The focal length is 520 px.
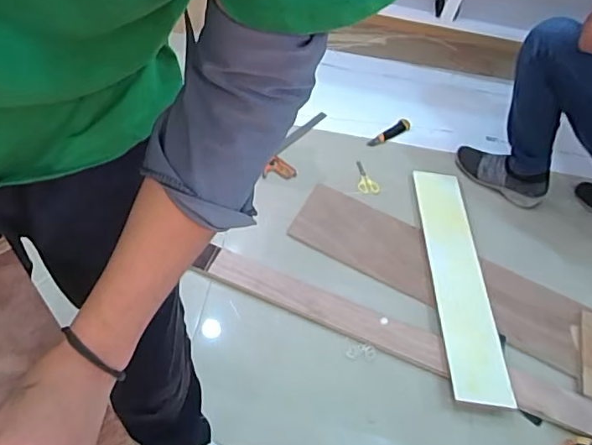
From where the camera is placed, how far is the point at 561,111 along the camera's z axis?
139.0cm

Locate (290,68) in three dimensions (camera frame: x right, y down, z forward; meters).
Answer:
(-0.004, -0.084, 0.286)

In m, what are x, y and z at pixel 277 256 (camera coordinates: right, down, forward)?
(-0.052, 0.085, 1.324)

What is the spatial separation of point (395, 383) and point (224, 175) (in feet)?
3.17

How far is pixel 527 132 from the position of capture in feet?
4.80

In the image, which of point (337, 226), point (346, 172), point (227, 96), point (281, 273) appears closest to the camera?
point (227, 96)

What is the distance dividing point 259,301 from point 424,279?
410 millimetres

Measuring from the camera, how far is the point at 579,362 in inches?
49.25

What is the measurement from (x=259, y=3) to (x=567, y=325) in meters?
1.27

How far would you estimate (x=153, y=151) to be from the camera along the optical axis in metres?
0.33

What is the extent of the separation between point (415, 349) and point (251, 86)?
1.03 meters

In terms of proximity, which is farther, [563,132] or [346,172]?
[346,172]

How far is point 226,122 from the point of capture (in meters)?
0.30

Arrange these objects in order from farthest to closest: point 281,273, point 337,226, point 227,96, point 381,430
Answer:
point 337,226 → point 281,273 → point 381,430 → point 227,96

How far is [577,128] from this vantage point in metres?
1.32

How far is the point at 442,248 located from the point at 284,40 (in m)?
1.18

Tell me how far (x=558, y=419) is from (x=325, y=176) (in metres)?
0.78

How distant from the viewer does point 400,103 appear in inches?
76.01

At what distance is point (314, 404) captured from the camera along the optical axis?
1139 mm

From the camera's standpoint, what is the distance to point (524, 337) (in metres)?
1.32

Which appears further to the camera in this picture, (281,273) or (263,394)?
(281,273)

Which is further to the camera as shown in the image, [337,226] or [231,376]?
[337,226]

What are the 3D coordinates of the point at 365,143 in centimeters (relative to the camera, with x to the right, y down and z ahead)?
(20.2, -24.6, 166.8)
